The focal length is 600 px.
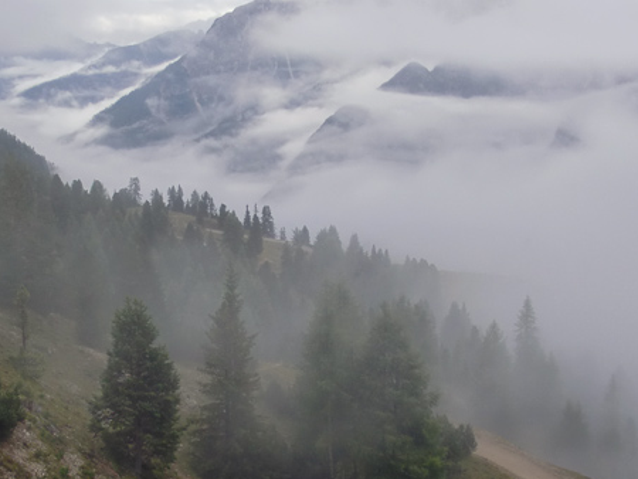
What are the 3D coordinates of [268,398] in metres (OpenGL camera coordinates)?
(-5.87, -18.41, -67.49)

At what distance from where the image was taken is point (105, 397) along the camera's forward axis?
1712 inches

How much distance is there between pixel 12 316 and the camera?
236ft

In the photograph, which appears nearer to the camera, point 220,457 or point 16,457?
point 16,457

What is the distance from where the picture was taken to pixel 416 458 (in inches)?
1751

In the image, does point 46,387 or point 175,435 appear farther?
point 46,387

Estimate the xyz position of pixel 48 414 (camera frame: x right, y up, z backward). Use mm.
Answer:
(-21396, -13944, -44042)

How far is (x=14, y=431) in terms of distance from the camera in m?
36.8

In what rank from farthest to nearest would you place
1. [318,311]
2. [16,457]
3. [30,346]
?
[30,346]
[318,311]
[16,457]

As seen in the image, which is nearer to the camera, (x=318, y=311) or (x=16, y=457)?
(x=16, y=457)

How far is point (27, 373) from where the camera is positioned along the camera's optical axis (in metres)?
53.4

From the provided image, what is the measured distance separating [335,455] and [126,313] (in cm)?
2089

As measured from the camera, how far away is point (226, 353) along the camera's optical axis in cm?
5160

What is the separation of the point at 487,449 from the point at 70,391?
55.3m

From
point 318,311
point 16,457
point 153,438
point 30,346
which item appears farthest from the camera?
point 30,346

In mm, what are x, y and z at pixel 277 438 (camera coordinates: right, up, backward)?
(-3654, -17183, -50385)

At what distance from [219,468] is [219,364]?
8.69 m

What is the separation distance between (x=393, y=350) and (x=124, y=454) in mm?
22574

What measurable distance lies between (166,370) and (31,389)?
14.6 m

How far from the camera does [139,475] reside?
42.8m

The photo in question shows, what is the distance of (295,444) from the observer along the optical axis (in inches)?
1985

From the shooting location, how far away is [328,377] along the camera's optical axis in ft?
159

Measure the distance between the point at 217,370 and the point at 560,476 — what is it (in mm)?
47105
